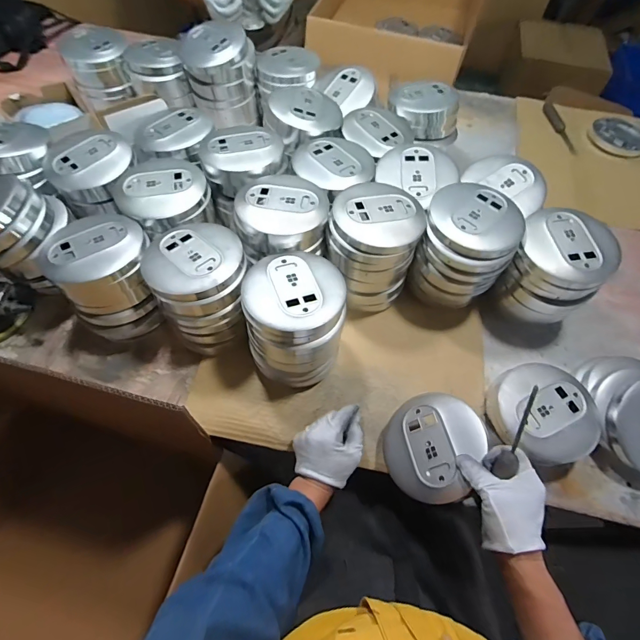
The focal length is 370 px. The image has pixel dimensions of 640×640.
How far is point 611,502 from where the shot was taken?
20.50 inches

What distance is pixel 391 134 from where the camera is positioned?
0.680 metres

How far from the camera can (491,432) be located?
54.6cm

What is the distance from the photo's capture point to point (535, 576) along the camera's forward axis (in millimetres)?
366

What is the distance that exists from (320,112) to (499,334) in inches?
19.70

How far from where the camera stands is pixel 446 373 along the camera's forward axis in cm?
60.8

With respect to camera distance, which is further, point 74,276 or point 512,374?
point 512,374

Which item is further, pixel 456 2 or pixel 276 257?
pixel 456 2

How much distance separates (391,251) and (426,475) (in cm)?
30.4

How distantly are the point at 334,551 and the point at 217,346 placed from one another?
34.1 centimetres

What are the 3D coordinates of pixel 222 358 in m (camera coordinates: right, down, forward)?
(-0.154, 0.060, 0.587)

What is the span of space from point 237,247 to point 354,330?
23.7 centimetres

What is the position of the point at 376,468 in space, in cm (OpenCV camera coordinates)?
(8.2, 21.4, 53.4)

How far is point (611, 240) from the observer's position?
531 mm

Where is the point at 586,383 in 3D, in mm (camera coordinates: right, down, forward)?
(400, 95, 558)

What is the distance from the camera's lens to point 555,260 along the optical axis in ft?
1.695

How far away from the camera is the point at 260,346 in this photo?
0.535 meters

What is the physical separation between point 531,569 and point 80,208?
80.9 centimetres

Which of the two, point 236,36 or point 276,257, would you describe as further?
point 236,36

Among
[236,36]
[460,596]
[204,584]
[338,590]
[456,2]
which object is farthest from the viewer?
[456,2]

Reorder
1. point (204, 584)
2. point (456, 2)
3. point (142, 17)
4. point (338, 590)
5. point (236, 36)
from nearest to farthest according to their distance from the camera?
point (204, 584) → point (338, 590) → point (236, 36) → point (456, 2) → point (142, 17)

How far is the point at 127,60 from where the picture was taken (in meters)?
0.774

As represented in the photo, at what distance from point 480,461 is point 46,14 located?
1.554 meters
